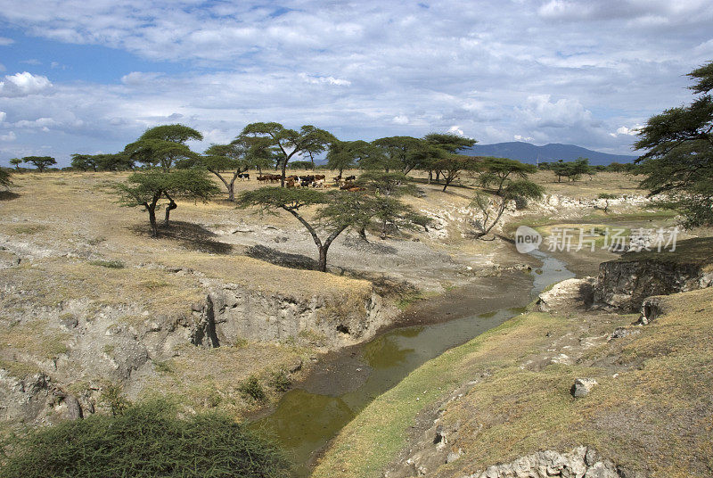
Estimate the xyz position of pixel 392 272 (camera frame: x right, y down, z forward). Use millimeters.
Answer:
(2518, 2332, 27562)

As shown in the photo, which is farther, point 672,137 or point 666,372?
point 672,137

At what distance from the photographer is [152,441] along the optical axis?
7.91 metres

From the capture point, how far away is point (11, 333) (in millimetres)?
12492

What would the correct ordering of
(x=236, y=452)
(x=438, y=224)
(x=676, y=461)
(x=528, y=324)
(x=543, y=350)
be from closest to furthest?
1. (x=676, y=461)
2. (x=236, y=452)
3. (x=543, y=350)
4. (x=528, y=324)
5. (x=438, y=224)

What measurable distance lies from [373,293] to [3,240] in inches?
740

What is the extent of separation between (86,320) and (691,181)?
27967 mm

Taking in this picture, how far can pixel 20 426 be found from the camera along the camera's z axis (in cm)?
1001

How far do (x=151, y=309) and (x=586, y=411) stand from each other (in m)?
13.9

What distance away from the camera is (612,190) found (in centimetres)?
6172

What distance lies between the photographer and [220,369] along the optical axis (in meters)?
14.3

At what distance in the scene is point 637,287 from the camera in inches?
714

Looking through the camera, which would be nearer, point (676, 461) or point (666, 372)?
point (676, 461)

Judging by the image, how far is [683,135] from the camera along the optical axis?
20.2 m

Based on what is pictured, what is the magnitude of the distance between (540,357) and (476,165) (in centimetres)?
4201

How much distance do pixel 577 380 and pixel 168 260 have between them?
18.1 metres

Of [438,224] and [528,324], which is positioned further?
[438,224]

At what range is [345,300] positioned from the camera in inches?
747

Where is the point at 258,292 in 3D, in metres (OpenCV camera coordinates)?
(-4.32, 2.39, 17.50)

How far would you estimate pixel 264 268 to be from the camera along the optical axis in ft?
66.5

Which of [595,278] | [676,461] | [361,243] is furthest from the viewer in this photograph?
[361,243]

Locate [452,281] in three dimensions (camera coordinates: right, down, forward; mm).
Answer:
(6722, 2970, 27719)

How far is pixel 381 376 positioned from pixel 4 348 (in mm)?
12448
